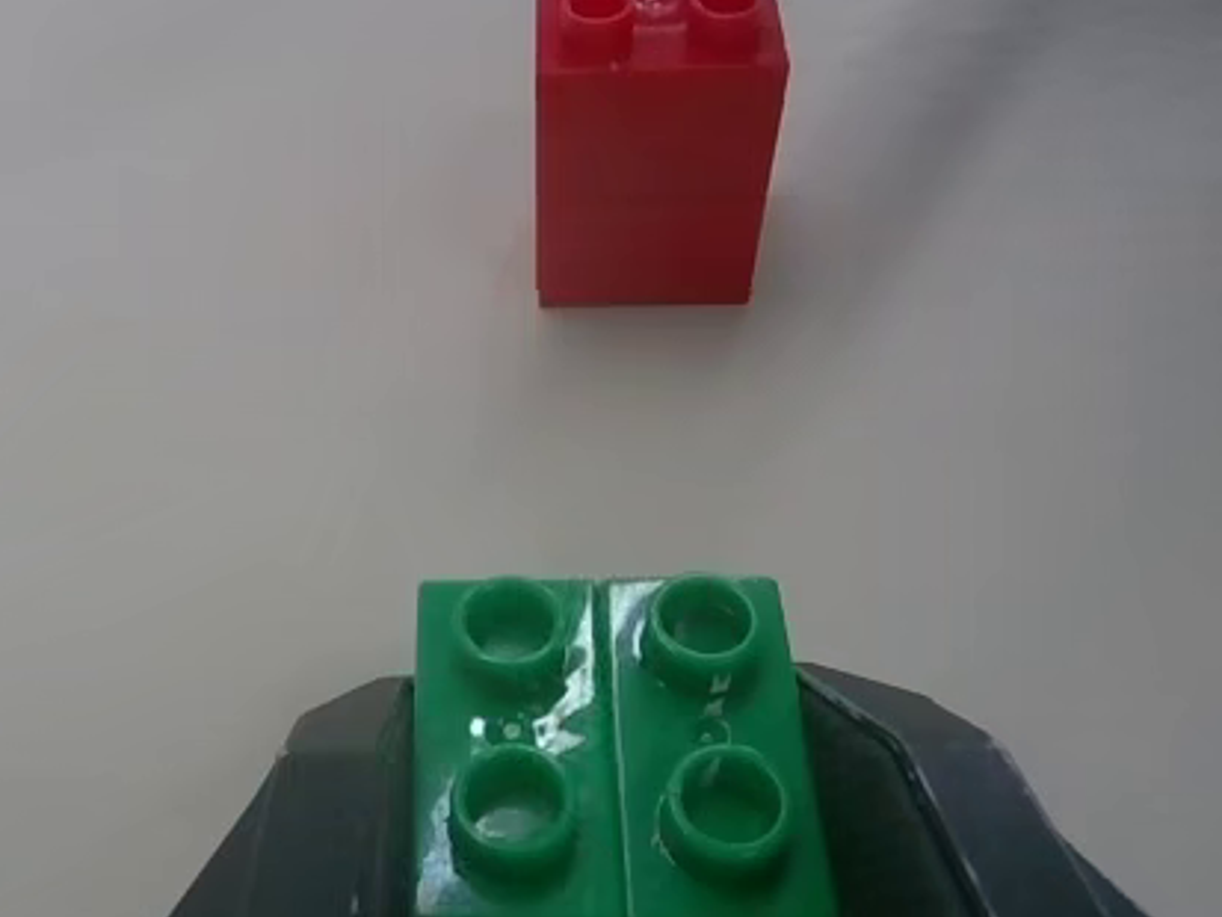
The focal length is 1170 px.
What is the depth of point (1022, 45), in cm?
20.8
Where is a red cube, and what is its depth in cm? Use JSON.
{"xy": [658, 31], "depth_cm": 15.4}
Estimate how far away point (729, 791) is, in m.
0.085
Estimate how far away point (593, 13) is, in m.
0.156
